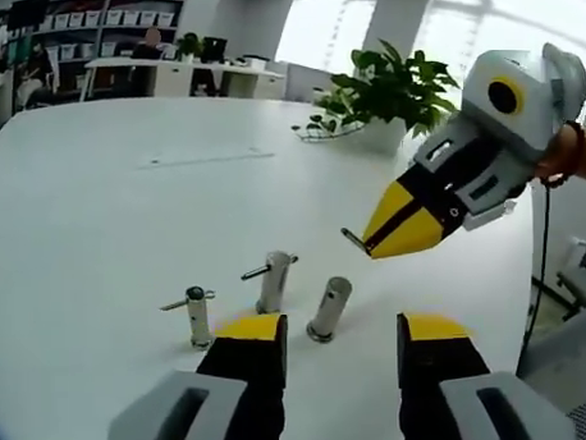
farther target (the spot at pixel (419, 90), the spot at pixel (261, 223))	The spot at pixel (419, 90)
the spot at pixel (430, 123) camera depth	73.2 cm
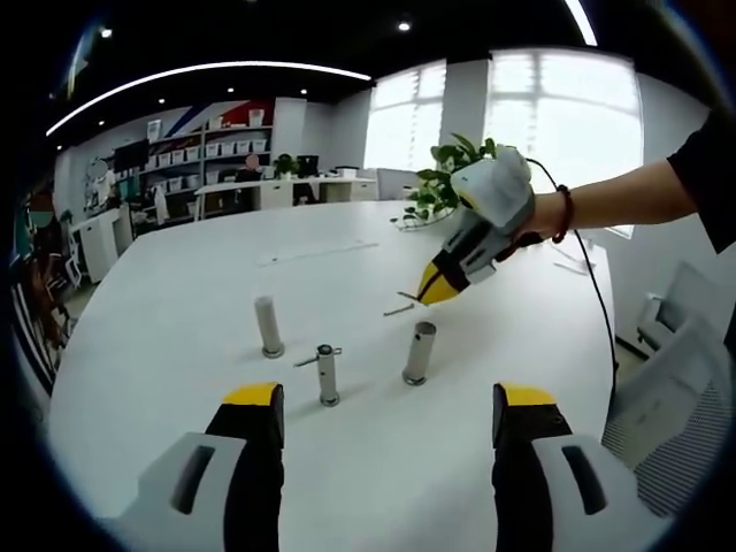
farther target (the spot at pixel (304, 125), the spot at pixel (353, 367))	The spot at pixel (304, 125)
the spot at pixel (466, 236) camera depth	27.1 cm
